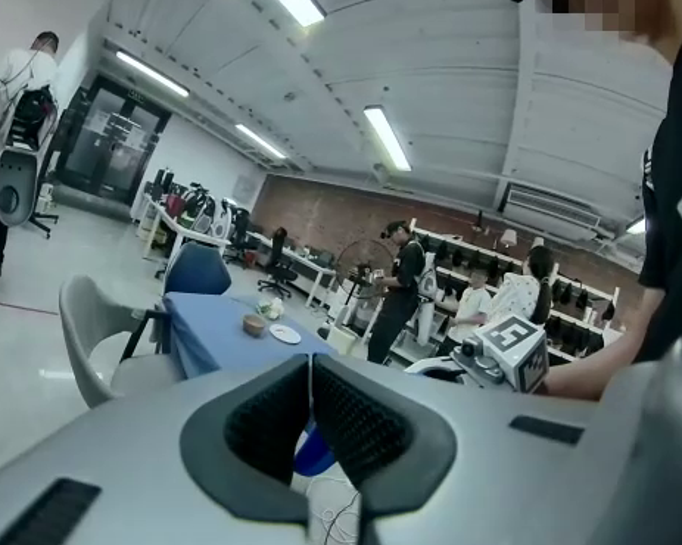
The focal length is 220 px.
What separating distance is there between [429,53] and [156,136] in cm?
522.1

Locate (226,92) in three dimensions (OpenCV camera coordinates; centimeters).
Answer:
(-181.4, -293.7, 264.8)

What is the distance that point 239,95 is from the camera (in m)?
2.69

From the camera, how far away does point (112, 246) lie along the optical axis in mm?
2125

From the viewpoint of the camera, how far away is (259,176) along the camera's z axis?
5432 mm

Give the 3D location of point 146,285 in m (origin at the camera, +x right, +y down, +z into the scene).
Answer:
(-2.088, 0.192, 1.908)

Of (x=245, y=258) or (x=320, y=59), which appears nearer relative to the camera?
(x=320, y=59)

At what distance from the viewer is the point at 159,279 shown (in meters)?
2.18

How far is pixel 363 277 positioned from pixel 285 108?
286.5 cm

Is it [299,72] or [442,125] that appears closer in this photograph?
[299,72]

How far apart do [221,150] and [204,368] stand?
218.59 inches

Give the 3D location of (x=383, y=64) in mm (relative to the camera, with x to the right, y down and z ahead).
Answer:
(472, -1943, 1599)

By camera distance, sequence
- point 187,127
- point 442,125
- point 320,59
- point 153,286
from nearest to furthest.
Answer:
1. point 320,59
2. point 153,286
3. point 442,125
4. point 187,127

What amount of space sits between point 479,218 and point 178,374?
3646 mm

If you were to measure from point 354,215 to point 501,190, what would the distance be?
2617 millimetres

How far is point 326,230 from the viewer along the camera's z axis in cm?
463.2

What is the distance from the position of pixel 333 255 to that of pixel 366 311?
1.30m

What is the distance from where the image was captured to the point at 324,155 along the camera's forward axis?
417.4 centimetres

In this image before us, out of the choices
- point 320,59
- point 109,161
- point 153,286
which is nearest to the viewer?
point 320,59

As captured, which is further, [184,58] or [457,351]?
[184,58]

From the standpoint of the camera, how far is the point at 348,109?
248.6cm

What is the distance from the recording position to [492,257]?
278.3 centimetres

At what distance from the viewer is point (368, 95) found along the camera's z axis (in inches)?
82.87
